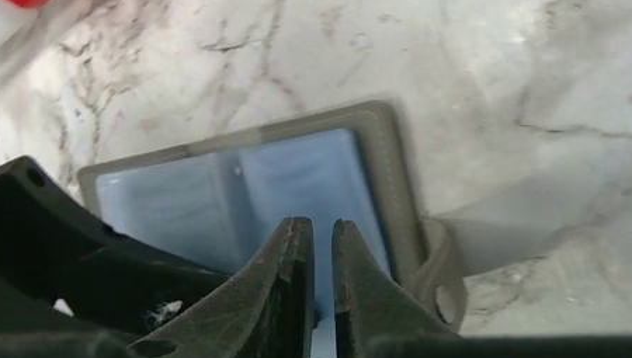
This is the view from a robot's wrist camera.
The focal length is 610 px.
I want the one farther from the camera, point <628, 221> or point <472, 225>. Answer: point <472, 225>
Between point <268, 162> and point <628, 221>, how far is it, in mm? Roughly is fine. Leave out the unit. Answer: 127
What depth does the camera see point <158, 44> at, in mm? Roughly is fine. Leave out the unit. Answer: 269
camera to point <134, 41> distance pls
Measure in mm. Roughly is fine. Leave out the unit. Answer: 280
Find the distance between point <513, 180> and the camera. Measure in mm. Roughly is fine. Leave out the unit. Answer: 176
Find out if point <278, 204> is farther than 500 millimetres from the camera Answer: no
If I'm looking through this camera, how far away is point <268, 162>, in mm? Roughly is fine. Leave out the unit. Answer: 232
